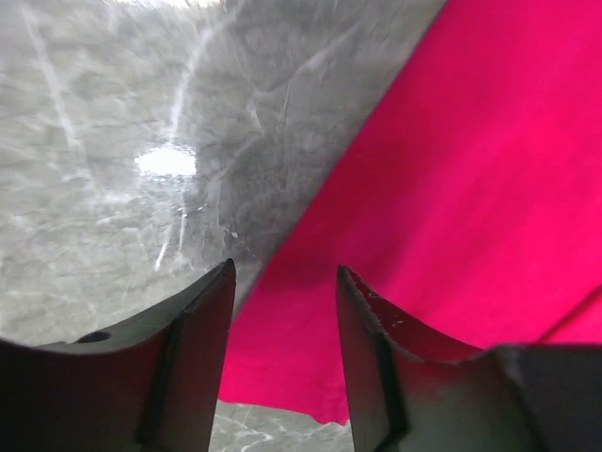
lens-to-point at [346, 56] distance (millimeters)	128
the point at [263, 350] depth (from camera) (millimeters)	184
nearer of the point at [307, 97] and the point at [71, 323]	point at [307, 97]
